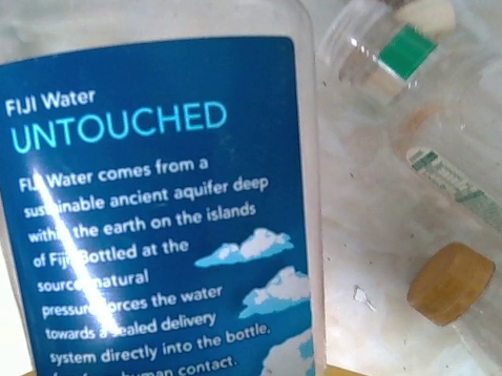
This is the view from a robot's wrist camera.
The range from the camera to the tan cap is 18.6 centimetres.
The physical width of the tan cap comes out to 2.7 centimetres.
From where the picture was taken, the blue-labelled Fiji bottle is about 5.0 centimetres away.
